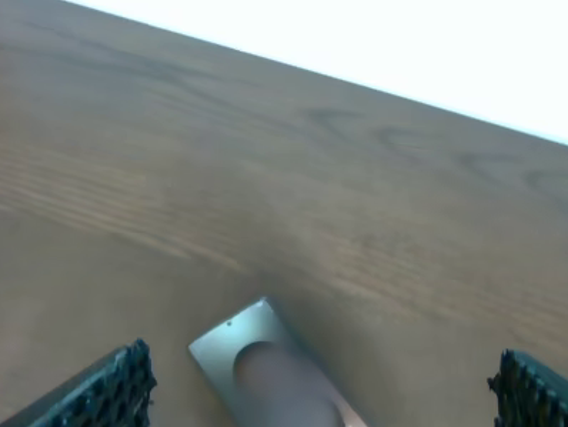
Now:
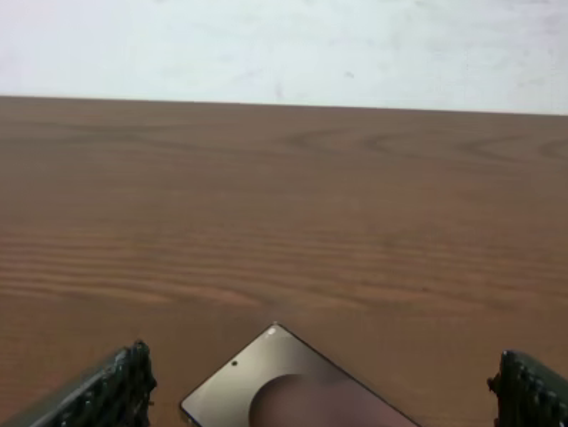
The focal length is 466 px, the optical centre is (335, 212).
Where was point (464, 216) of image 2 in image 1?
[436, 231]
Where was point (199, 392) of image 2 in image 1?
[201, 340]
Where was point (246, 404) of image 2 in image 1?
[232, 357]
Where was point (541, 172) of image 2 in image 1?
[516, 200]
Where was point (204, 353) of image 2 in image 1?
[208, 308]
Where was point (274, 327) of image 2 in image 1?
[262, 301]
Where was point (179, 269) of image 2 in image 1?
[197, 229]
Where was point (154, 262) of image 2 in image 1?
[179, 218]
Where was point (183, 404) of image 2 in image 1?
[189, 347]
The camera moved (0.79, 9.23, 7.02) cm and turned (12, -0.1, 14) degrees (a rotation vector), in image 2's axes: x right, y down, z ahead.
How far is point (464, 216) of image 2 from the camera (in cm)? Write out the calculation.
Match in image 1: (436, 231)
Lens distortion: small
With the camera's turn undone = (436, 231) rotated by (-12, 0.1, -14) degrees = (453, 304)
Disparity in y = 304 − 216 = 88 px
Pixels from centre = 304 − 212 = 92 px
Depth = (focal length × move down − pixels from centre × move ahead) / disparity = (466 × 9.23 − 92 × 7.02) / 88 = (4301.18 − 645.84) / 88 = 3655.34 / 88 = 41.5 cm
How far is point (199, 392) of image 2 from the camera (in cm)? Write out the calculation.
Match in image 1: (201, 340)
Lens distortion: small
With the camera's turn undone = (201, 340) rotated by (-12, 0.1, -14) degrees = (240, 485)
Disparity in y = 485 − 392 = 93 px
Pixels from centre = 485 − 212 = 273 px
Depth = (focal length × move down − pixels from centre × move ahead) / disparity = (466 × 9.23 − 273 × 7.02) / 93 = (4301.18 − 1916.46) / 93 = 2384.72 / 93 = 25.6 cm
